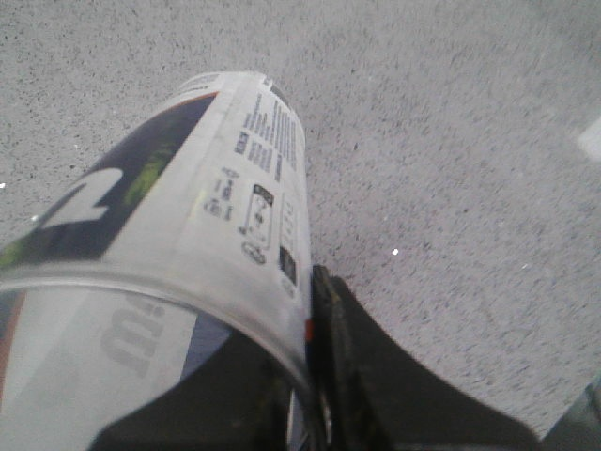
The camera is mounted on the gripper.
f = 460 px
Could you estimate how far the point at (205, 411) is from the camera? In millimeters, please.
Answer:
63 mm
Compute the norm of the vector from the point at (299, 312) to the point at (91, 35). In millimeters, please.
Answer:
356 mm
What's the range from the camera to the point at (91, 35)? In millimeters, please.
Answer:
374 mm
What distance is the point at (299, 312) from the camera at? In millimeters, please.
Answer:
104 mm
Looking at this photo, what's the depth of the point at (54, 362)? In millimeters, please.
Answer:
152 mm
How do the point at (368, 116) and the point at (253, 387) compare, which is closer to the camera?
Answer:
the point at (253, 387)
